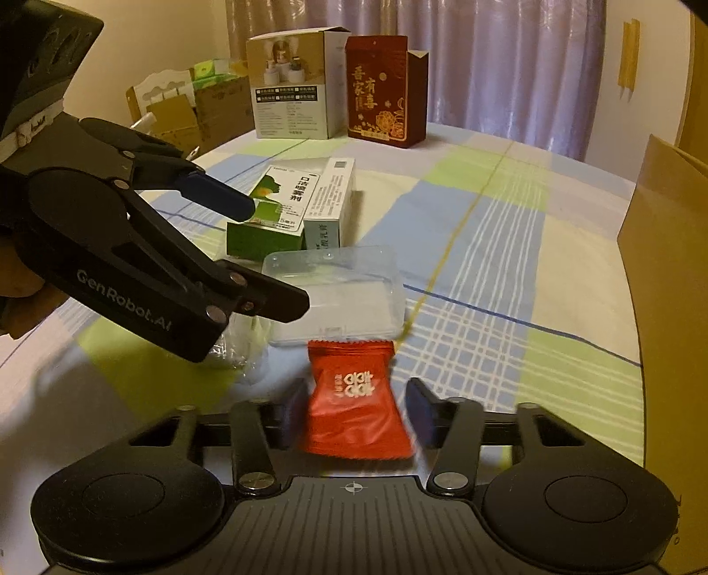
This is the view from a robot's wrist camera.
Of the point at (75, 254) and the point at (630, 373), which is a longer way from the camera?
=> the point at (630, 373)
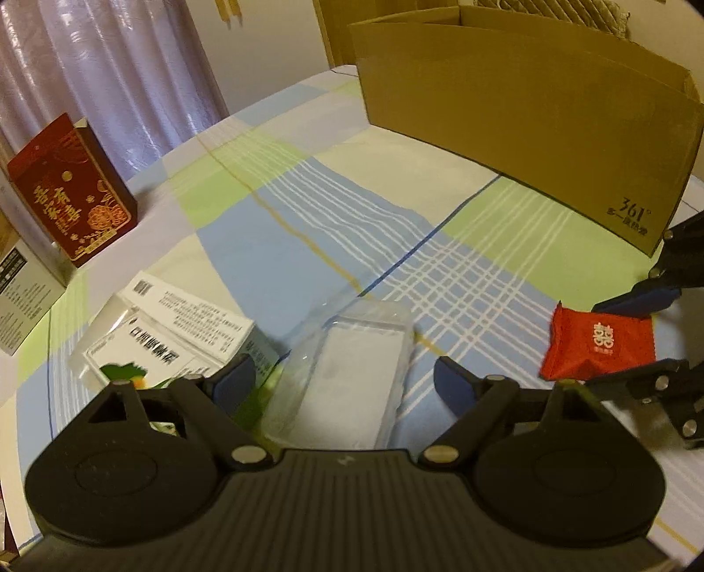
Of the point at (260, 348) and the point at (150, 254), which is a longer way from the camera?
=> the point at (150, 254)
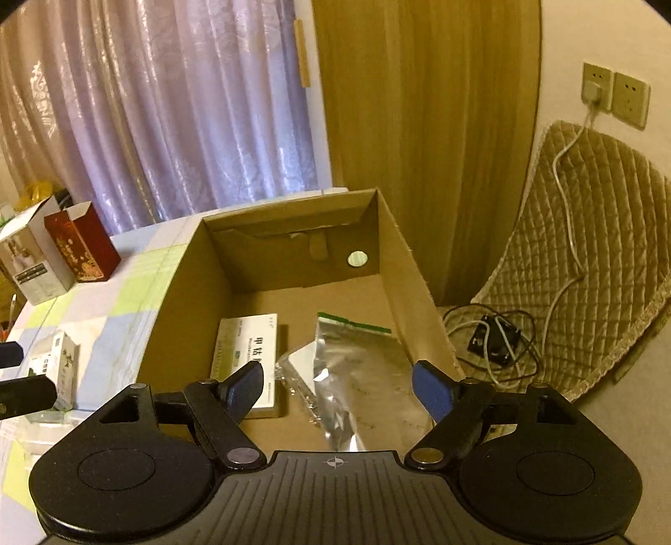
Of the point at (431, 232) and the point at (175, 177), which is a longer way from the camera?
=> the point at (175, 177)
